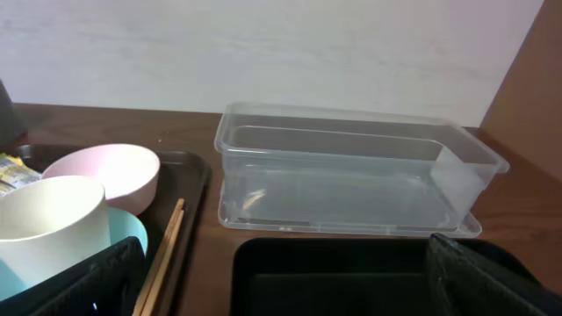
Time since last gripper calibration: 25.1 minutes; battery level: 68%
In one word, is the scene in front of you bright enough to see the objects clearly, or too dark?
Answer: Bright
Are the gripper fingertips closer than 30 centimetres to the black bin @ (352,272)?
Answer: Yes
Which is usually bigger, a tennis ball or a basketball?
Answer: A basketball
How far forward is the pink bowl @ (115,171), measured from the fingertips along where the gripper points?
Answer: 25.2 centimetres
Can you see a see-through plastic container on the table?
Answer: Yes, there is a clear plastic container on the table.
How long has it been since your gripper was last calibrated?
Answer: 25.1 minutes
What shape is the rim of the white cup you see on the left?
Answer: The rim of the white cup is round.
